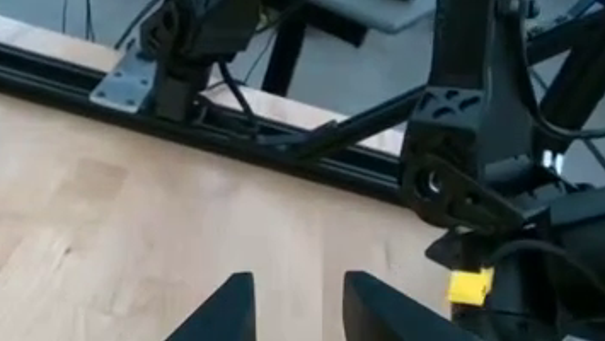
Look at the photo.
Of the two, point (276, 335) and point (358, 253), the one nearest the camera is point (276, 335).
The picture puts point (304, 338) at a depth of 0.401 m.
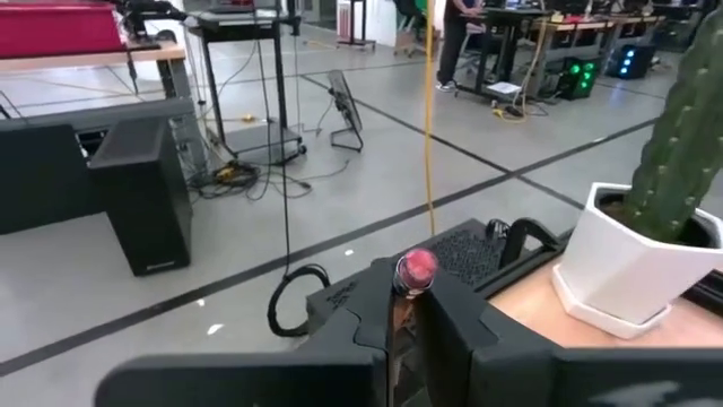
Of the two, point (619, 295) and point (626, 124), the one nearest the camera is point (619, 295).
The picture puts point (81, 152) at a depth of 1.895 m.
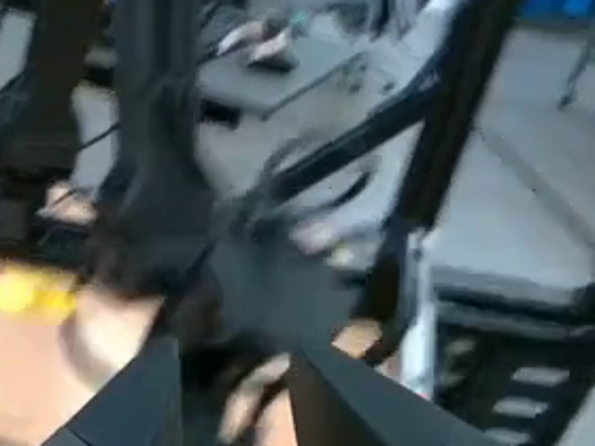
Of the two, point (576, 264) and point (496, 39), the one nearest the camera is point (496, 39).
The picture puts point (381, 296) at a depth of 0.679 m.
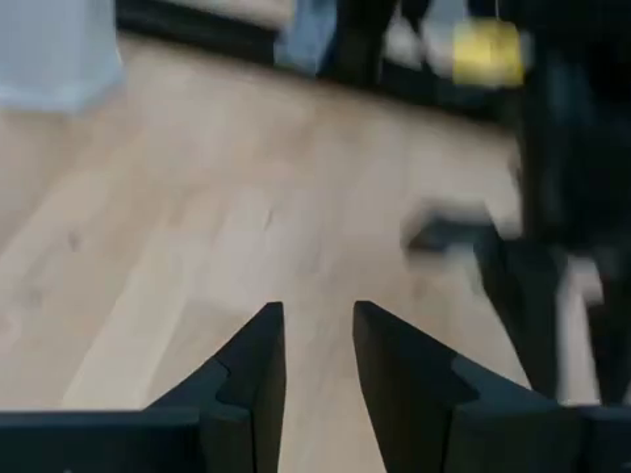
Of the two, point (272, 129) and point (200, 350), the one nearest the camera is point (200, 350).
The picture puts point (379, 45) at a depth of 0.442 m.
